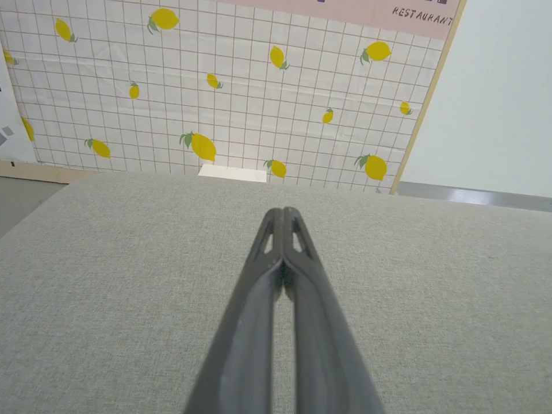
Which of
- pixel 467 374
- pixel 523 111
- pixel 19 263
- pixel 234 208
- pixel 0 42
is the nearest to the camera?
pixel 467 374

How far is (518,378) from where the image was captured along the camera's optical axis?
22.6 cm

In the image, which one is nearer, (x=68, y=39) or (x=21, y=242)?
(x=21, y=242)

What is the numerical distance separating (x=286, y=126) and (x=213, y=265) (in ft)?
2.302

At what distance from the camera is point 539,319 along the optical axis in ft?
0.913

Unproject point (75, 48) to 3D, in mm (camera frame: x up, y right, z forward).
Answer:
(454, -572, 760)

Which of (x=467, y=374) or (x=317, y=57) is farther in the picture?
(x=317, y=57)

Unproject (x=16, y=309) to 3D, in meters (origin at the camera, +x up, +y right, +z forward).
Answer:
(-0.086, -0.219, 0.228)

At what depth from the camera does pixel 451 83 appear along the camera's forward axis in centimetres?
101.2

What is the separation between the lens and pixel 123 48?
0.766 m

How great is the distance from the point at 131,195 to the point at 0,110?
0.871 metres

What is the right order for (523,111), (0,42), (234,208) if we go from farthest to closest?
1. (523,111)
2. (0,42)
3. (234,208)

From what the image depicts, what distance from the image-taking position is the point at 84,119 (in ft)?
2.881

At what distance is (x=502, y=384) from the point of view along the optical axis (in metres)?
0.220

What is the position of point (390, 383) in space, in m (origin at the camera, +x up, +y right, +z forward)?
(-0.132, 0.085, 0.213)

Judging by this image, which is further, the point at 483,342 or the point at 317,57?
the point at 317,57

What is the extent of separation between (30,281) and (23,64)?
2.901 ft

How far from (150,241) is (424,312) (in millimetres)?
290

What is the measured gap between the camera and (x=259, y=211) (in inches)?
15.21

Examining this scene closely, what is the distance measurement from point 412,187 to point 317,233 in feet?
3.484

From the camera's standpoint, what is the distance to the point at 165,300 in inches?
9.88

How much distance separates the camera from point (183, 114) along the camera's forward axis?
877 mm

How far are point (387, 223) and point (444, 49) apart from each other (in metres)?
0.705
